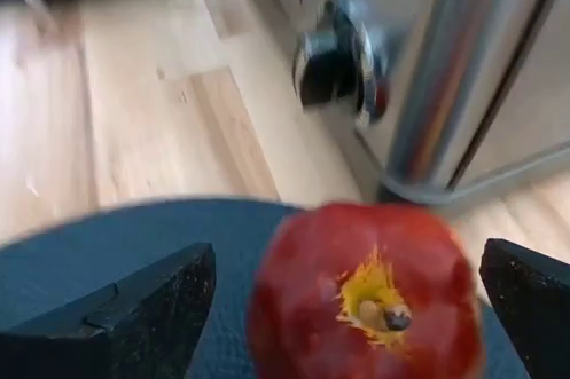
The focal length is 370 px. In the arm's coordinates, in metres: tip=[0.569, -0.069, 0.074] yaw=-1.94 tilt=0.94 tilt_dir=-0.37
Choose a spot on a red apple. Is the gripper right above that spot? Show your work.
Red apple: pixel (366, 292)
Spot straight below the gripper: (353, 249)
Gap right in the image ≈ 0.002 m
Gap up in the image ≈ -0.015 m
Image right, in the arm's axes = (cos(yaw), sin(yaw)) = (cos(-1.94), sin(-1.94)) = (-0.361, -0.933)
Image up, in the arm's axes = (-sin(yaw), cos(yaw)) = (0.933, -0.361)
Move = gap right × image right + gap up × image up = 0.002 × (-0.361, -0.933) + (-0.015) × (0.933, -0.361) = (-0.015, 0.004) m
Target = tip + move = (0.569, -0.069) + (-0.015, 0.004) = (0.554, -0.065) m
Distance to move = √((-0.015)² + 0.004²) = 0.016 m
Lined up (within 0.02 m)? 0.016 < 0.02, so yes
